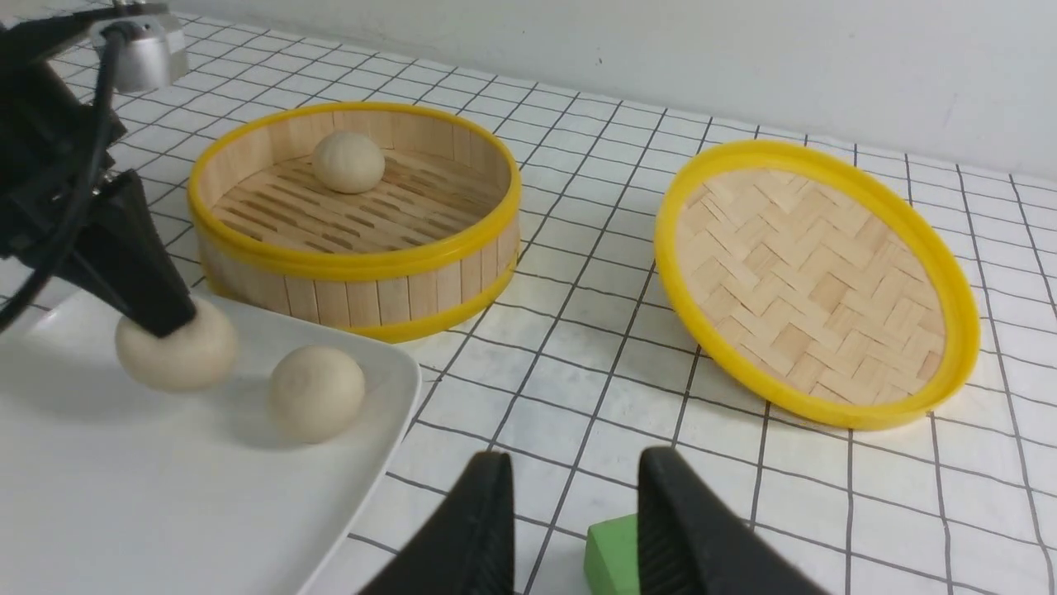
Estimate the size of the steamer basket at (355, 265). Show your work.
Actual size ~ 20.4 cm
Edge pixels: (192, 217), (518, 225)
Size in pixels = sqrt((518 - 192)**2 + (225 - 217)**2) = 326 px
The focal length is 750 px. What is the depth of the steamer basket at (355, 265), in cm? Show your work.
Depth = focal length * actual size / size in pixels = 750 * 20.4 / 326 = 46.9 cm
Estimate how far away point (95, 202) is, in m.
0.33
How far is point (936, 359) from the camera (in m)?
0.48
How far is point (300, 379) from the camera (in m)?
0.38
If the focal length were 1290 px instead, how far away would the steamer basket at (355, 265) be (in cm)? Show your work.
Depth = focal length * actual size / size in pixels = 1290 * 20.4 / 326 = 80.7 cm
